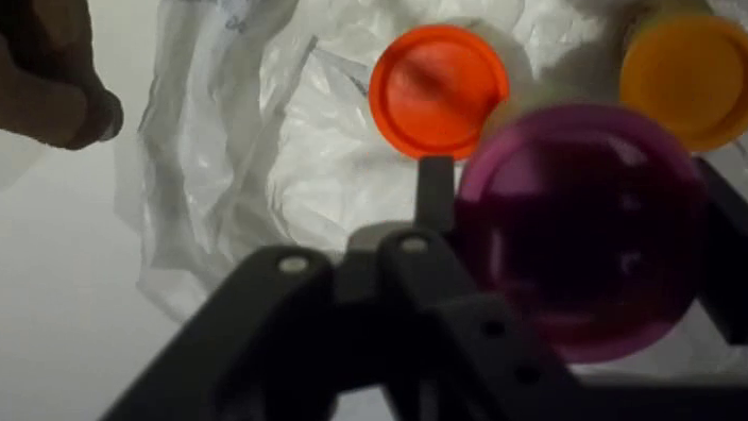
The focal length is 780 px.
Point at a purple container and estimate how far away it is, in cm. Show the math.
Position in the image: (582, 197)
Edges: (489, 135), (687, 308)
Apparent size = sqrt((687 - 489)^2 + (308 - 135)^2) = 263 px
Actual size ≈ 5.0 cm
Distance = focal length * actual size / apparent size = 780 * 5.0 / 263 = 14.8 cm
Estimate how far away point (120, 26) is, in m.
0.348
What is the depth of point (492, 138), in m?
0.155
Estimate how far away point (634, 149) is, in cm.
14.7
